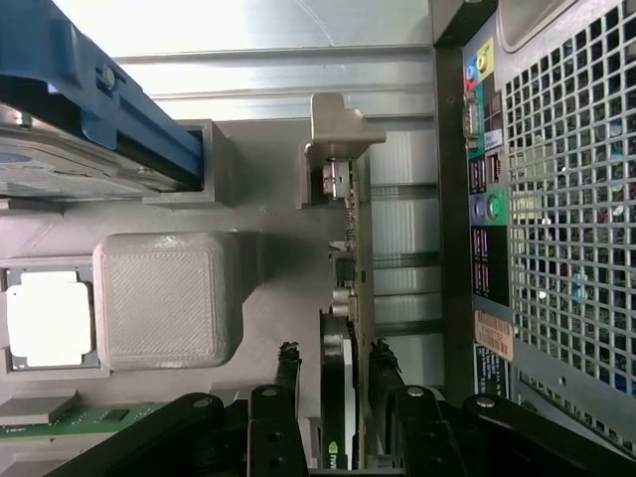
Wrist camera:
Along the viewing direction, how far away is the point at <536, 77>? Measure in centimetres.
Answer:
14.7 centimetres from the camera.
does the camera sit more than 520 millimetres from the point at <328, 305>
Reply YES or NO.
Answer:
NO
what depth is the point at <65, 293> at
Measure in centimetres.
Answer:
Roughly 20.0 centimetres from the viewpoint.
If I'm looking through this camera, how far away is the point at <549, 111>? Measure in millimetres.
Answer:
Roughly 143 millimetres from the viewpoint.
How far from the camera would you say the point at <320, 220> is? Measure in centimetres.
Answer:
Around 22.0 centimetres.
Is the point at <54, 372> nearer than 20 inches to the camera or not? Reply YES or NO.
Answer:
YES
